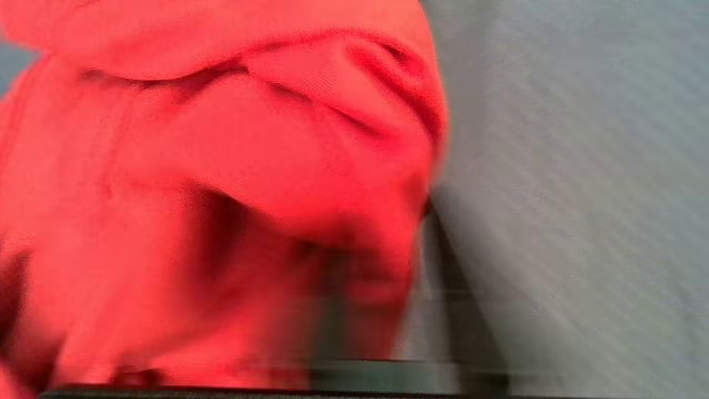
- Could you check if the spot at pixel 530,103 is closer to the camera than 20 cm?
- Yes
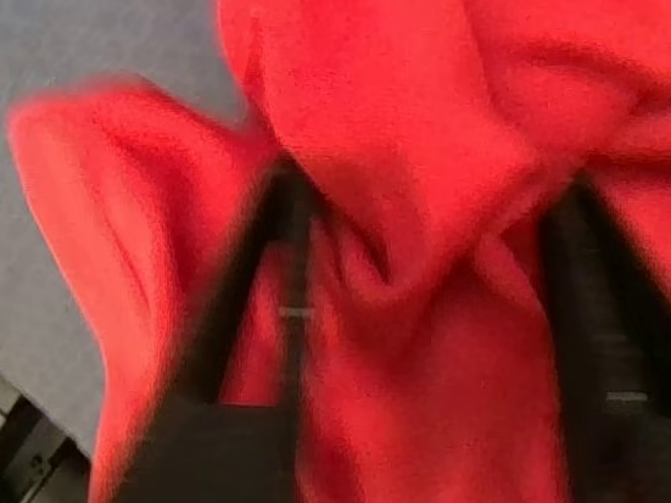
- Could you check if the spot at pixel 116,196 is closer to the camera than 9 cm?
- No
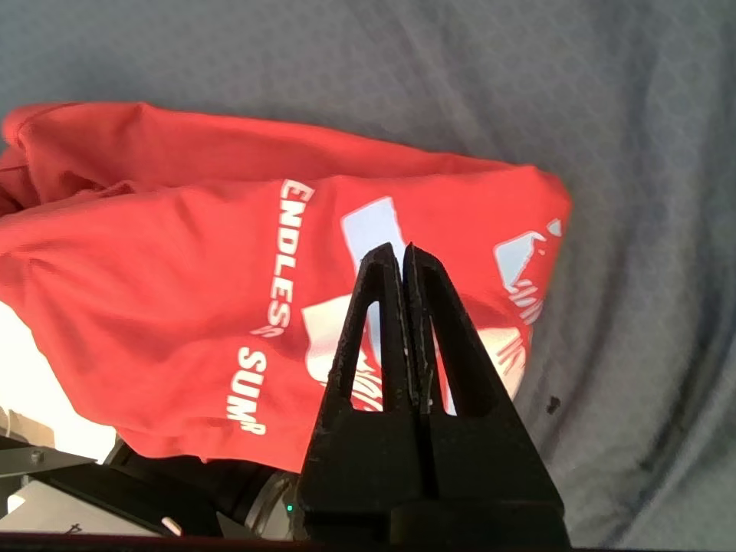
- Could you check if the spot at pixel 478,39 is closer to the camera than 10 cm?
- No
